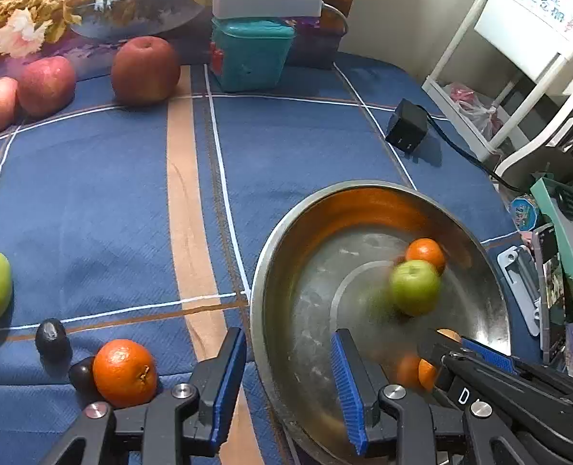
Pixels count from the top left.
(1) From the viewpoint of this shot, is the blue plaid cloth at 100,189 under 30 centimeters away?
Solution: yes
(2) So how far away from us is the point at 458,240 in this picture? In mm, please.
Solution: about 246 millimeters
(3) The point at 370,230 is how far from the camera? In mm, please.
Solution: about 248 millimeters
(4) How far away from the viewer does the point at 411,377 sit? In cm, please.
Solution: about 19.2 centimeters
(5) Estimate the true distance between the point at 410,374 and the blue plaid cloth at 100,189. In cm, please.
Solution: about 28.9 centimeters
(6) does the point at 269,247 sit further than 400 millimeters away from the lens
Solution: no
